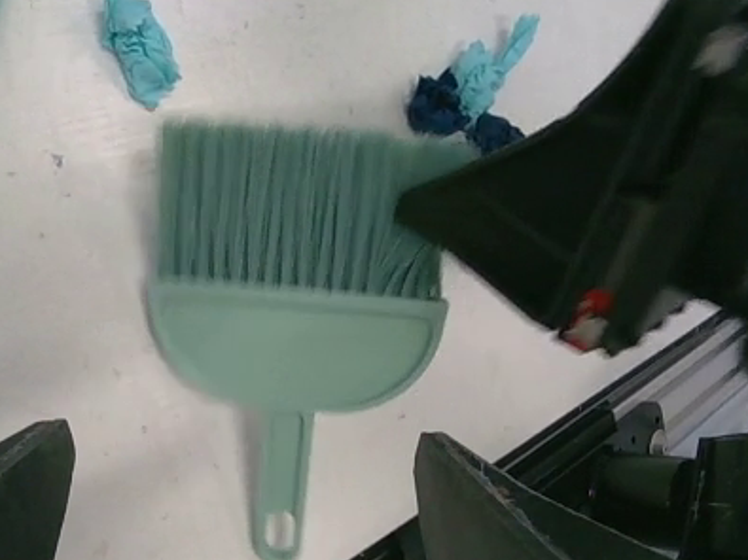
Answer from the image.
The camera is 11.0 inches above the table.
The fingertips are 6.2 inches off the table.
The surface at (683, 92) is 7.7 inches above the table.
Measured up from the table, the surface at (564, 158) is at 6.1 inches.
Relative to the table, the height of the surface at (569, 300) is 6.2 inches.
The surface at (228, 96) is 0.0 inches above the table.
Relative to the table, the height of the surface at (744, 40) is 8.2 inches.
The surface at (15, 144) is 0.0 inches above the table.
